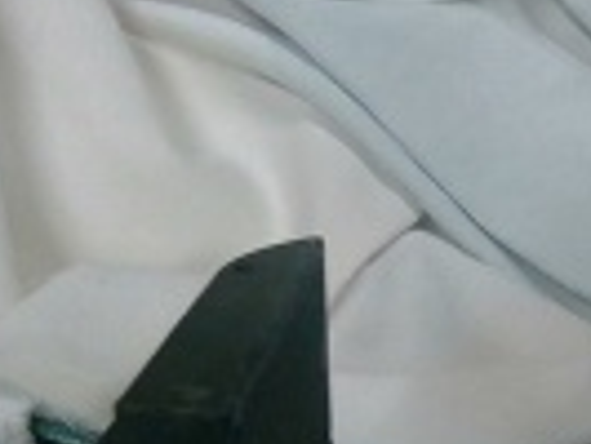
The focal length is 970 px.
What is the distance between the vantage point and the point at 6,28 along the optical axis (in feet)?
0.78

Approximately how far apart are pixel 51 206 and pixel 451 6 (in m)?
0.10

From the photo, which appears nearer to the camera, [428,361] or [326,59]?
[428,361]

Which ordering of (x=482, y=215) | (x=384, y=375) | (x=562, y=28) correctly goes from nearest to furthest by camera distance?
(x=384, y=375), (x=482, y=215), (x=562, y=28)

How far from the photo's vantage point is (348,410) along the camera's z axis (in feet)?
0.62

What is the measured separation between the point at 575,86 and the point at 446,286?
0.07 m

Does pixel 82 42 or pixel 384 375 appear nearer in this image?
pixel 384 375

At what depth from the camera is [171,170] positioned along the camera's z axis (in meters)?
0.22

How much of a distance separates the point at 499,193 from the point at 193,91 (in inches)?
3.20

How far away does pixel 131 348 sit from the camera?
172 millimetres

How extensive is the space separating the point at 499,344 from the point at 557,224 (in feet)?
0.13

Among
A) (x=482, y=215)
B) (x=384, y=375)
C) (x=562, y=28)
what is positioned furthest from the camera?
(x=562, y=28)

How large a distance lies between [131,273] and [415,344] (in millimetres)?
60

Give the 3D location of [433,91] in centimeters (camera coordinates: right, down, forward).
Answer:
(3.4, -3.2, 23.1)

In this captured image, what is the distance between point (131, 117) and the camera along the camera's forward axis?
0.23 m

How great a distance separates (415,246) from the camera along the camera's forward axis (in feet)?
0.71

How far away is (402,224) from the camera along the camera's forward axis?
21.9 cm

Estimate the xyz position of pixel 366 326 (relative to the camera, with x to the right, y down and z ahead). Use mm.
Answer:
(16, 23, 209)

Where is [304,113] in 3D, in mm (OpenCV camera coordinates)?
(3, -26, 236)

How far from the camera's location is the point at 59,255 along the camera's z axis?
22.0cm

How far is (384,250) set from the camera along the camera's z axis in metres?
0.21

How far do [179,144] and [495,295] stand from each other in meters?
0.08
